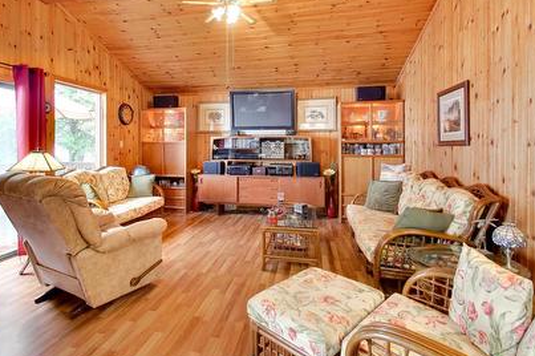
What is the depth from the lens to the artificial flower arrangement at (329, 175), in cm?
512.5
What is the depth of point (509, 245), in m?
1.53
